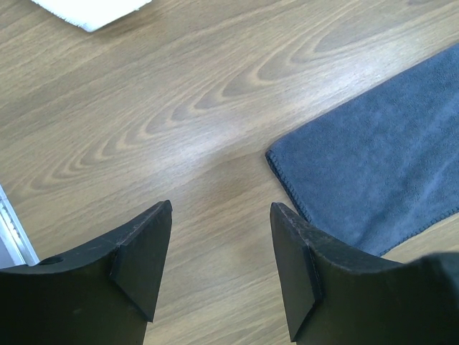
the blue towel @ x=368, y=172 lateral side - right
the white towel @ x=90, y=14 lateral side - left
